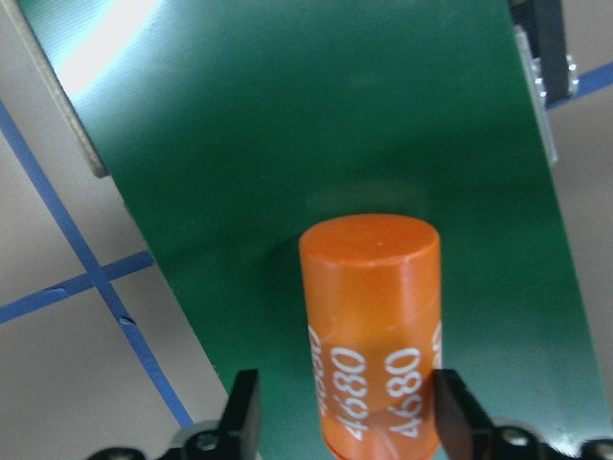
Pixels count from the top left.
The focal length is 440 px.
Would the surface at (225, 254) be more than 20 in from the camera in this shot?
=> No
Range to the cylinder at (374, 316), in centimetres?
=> 13.2 cm
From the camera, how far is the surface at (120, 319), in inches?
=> 10.9 in
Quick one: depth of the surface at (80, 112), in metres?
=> 0.160 m
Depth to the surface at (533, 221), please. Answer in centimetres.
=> 16.1 cm
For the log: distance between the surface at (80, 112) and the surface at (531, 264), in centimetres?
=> 17.4 cm
